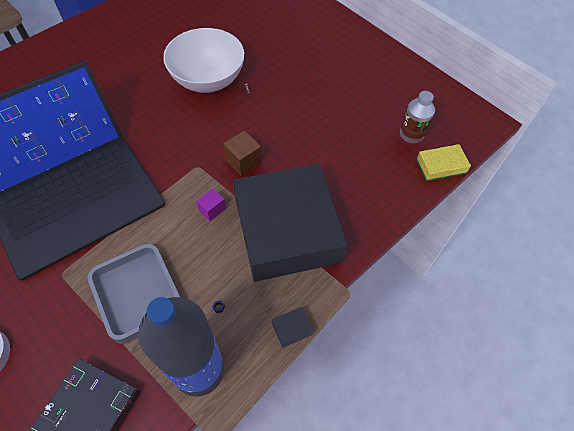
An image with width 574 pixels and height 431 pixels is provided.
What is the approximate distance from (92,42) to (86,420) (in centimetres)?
92.6

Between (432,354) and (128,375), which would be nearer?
(128,375)

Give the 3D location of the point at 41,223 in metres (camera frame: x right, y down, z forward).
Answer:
(-0.484, 0.015, 0.927)

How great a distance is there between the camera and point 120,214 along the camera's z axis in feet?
3.090

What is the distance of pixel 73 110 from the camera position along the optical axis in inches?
37.21

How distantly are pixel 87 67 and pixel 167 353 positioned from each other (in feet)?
2.042

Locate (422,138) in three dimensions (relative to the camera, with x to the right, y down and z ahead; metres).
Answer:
(0.309, -0.174, 1.068)

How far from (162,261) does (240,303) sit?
165 mm

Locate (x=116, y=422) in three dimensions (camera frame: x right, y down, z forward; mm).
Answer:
(-267, 323, 734)

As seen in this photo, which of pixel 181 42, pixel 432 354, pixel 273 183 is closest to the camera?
pixel 273 183

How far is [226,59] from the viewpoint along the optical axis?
1165 mm

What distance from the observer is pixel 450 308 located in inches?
71.71

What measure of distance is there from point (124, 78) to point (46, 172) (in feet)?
1.029

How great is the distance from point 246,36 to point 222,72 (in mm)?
149

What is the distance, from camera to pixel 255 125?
3.553ft

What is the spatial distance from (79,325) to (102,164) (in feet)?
1.137

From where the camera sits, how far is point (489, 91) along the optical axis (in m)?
1.116

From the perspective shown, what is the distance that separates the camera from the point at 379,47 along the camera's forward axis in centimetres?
122.4

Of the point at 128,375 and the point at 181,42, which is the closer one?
the point at 128,375

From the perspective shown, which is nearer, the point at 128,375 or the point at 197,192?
the point at 128,375

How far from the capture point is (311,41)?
1.232 m

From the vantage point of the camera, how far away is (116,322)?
2.756 feet

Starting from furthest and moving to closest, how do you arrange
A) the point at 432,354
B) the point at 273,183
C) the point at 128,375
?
the point at 432,354 → the point at 273,183 → the point at 128,375
